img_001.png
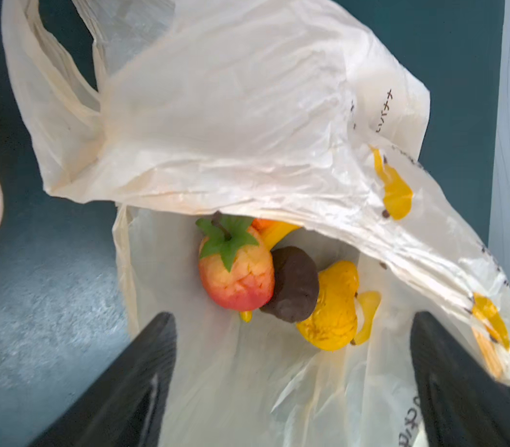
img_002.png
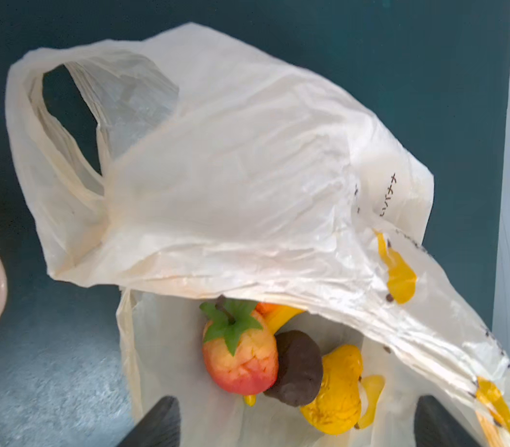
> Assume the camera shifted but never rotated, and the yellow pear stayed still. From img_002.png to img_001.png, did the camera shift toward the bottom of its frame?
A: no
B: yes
B
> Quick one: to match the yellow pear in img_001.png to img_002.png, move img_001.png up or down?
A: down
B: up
A
